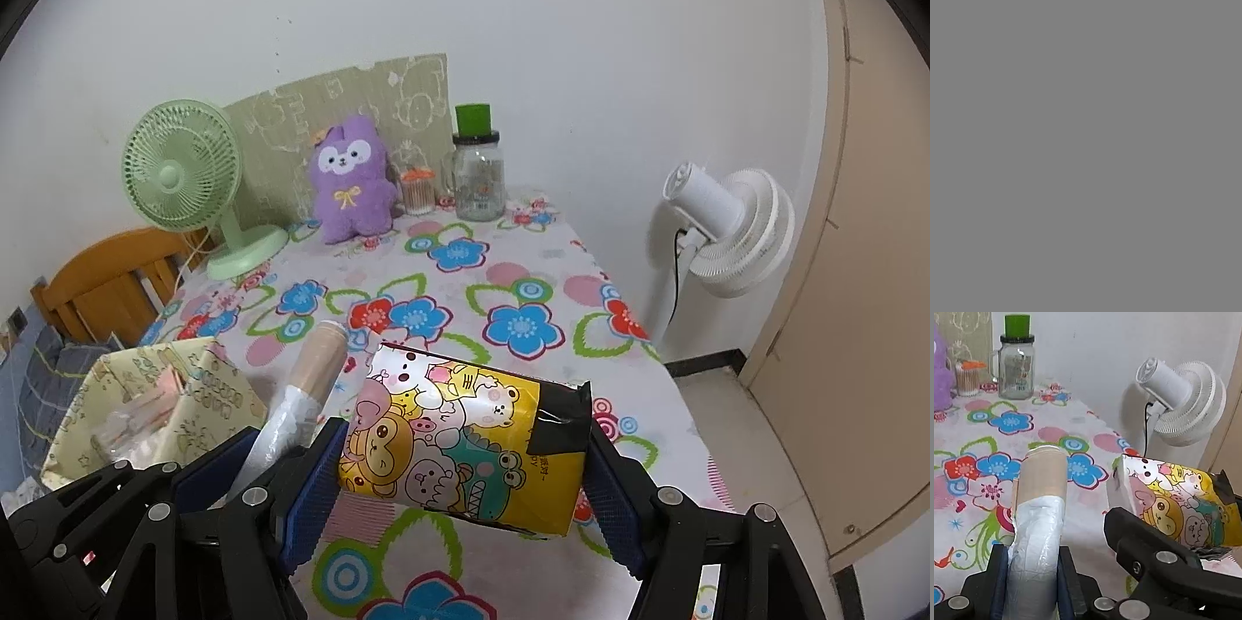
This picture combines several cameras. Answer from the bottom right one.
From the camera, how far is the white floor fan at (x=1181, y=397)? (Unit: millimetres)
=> 741 millimetres
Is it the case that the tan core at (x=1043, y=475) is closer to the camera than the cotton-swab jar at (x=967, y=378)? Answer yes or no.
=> yes
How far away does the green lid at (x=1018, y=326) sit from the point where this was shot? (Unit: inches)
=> 18.5 inches
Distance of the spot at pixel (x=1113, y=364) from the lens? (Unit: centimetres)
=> 79.8 centimetres
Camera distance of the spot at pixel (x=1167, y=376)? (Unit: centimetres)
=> 70.3 centimetres
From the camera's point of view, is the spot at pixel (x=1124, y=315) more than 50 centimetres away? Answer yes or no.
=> yes
